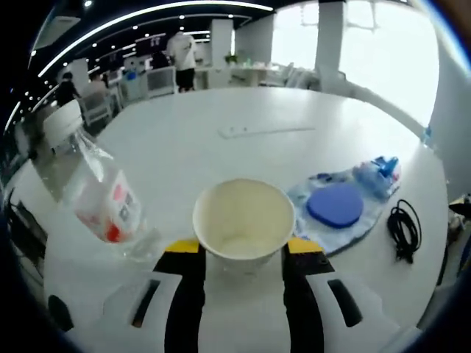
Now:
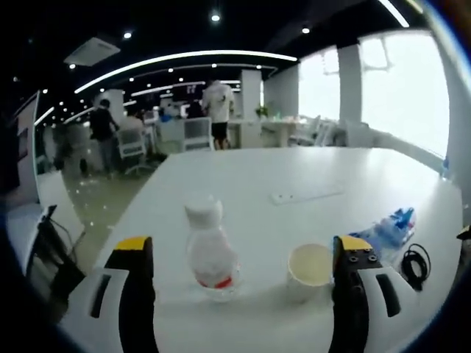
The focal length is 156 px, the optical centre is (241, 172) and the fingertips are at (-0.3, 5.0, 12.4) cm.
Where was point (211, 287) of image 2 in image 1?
[108, 241]
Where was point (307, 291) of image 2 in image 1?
[246, 265]
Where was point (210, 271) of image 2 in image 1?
[93, 217]
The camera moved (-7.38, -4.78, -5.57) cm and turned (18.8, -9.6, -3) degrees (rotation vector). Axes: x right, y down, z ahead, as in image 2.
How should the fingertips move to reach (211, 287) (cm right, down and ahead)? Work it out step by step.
Match in image 1: (108, 241)
Lens distortion: too large to triangulate
Estimated depth ≈ 14.2 cm
Right of the camera ≈ -3.5 cm
Down from the camera ≈ 13.4 cm
From the fingertips = (right, down, depth) − fingertips = (-3.5, 13.4, 14.2) − (-0.3, 5.0, 12.4) = (-3.2, 8.4, 1.8) cm
Between the fingers? no
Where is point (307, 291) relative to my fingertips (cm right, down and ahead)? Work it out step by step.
Match in image 1: (246, 265)
Lens distortion: too large to triangulate
Estimated depth ≈ 14.2 cm
Right of the camera ≈ 8.5 cm
Down from the camera ≈ 15.2 cm
From the fingertips = (right, down, depth) − fingertips = (8.5, 15.2, 14.2) − (-0.3, 5.0, 12.4) = (8.8, 10.2, 1.8) cm
Between the fingers? no
